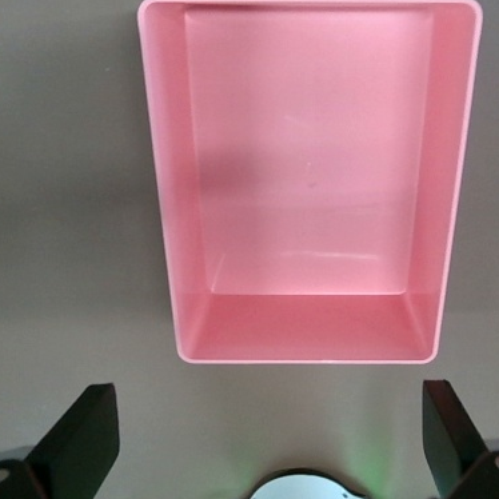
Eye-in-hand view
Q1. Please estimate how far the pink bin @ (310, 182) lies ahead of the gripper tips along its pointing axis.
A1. 35.7 centimeters.

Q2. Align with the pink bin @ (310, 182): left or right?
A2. Right.

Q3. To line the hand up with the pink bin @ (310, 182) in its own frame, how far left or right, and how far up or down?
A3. Right 2.0 centimeters, up 3.9 centimeters.

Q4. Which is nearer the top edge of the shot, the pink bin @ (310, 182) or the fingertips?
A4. The pink bin @ (310, 182).

